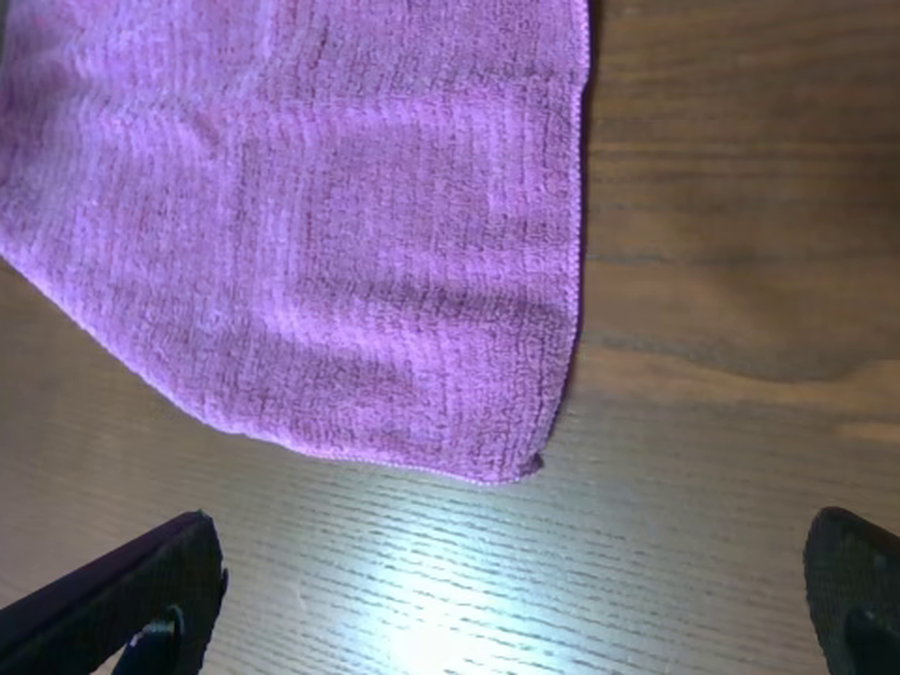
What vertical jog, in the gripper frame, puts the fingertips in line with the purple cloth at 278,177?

Up: 27 mm.

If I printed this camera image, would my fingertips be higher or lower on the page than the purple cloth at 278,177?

Lower.

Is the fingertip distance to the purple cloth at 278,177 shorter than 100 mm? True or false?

False.

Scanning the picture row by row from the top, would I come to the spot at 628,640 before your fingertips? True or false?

False.

